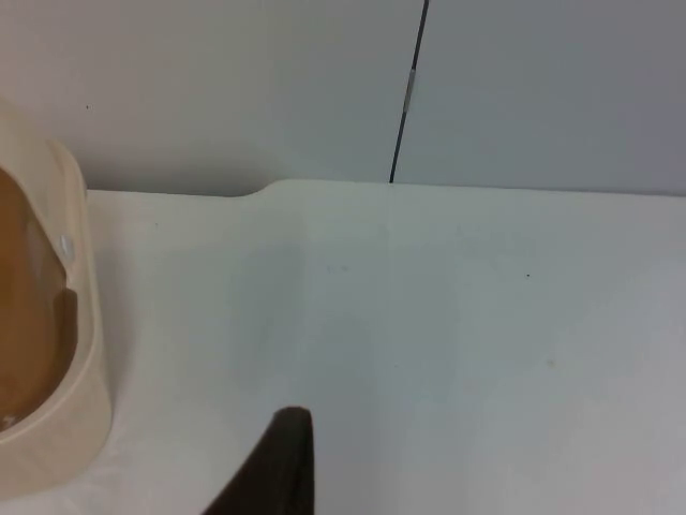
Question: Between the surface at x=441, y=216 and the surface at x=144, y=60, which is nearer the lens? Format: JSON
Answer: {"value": "surface at x=144, y=60"}

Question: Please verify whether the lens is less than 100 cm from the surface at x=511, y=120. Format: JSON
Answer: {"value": true}

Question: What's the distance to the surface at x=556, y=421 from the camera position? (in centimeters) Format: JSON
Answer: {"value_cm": 54.5}

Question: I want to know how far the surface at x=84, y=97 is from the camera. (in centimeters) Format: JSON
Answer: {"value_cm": 59.0}

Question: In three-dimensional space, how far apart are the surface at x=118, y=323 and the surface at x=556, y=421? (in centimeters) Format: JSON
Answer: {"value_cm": 38.1}

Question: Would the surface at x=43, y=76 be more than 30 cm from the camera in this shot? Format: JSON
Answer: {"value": true}

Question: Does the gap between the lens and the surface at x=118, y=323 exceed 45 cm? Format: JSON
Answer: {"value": true}

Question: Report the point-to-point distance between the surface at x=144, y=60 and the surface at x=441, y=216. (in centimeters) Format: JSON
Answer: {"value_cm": 31.6}

